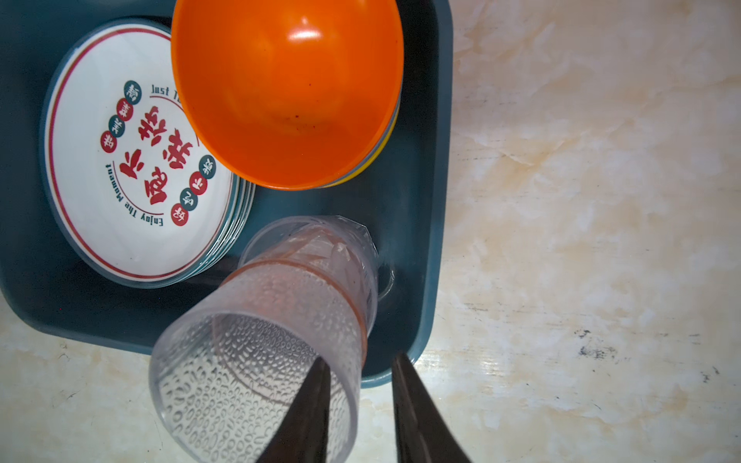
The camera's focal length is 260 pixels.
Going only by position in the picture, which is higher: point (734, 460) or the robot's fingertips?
the robot's fingertips
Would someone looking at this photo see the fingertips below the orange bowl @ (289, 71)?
yes
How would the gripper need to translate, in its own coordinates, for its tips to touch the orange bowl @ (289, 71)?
left by 38 millimeters, then up by 91 millimeters, then forward by 107 millimeters
